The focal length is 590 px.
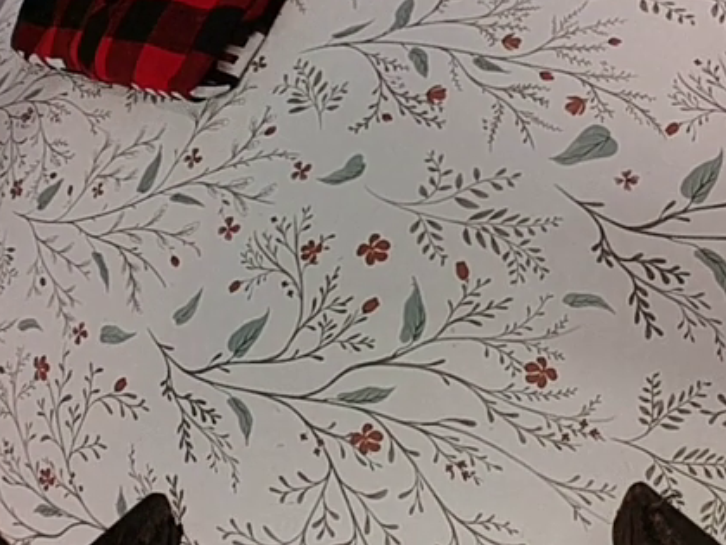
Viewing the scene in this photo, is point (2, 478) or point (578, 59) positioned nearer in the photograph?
point (578, 59)

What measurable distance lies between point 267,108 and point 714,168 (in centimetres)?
26.1

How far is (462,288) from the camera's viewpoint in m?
0.282

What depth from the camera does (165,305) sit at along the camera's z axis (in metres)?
0.343

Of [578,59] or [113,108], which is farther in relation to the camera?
[113,108]

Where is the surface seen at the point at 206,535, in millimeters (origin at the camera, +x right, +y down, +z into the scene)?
(-86, 145, 295)

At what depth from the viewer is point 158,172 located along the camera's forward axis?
1.231 ft

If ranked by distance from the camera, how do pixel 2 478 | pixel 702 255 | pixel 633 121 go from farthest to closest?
1. pixel 2 478
2. pixel 633 121
3. pixel 702 255

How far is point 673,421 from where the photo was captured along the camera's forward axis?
0.756ft

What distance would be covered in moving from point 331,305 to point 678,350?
0.172 meters

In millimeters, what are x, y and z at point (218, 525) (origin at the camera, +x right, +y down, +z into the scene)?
(-78, 137, 295)

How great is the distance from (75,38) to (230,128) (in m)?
0.176

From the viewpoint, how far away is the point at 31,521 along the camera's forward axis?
34.3 centimetres

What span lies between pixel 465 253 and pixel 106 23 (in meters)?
0.321

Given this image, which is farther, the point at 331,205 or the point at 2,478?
the point at 2,478

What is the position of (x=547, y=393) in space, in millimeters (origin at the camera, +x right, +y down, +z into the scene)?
(82, 56, 255)

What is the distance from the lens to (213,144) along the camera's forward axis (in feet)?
1.193

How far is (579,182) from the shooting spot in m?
0.273

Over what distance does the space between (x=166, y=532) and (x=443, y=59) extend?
0.956 feet

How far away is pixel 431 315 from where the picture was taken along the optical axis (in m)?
0.284

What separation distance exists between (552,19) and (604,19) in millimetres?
30

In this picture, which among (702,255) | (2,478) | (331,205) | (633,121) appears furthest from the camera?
(2,478)

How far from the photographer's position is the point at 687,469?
8.76 inches
